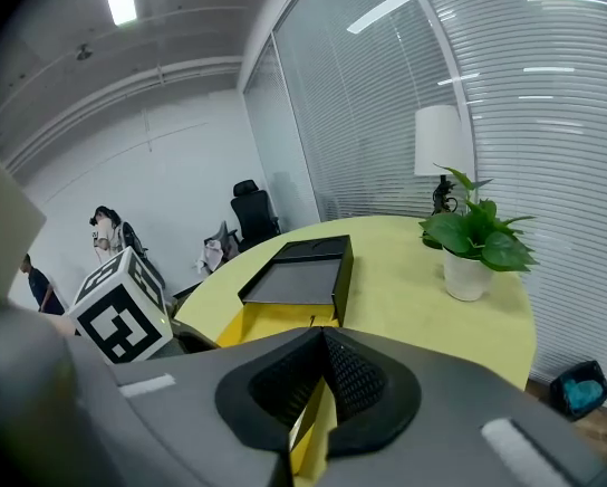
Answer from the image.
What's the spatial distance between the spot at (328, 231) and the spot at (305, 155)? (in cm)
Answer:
80.3 cm
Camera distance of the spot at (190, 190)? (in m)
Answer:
2.000 m
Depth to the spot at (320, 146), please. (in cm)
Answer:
105.7 cm
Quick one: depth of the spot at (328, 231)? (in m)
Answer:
0.772 m
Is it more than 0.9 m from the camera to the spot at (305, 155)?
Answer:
yes
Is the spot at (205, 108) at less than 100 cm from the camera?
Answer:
no
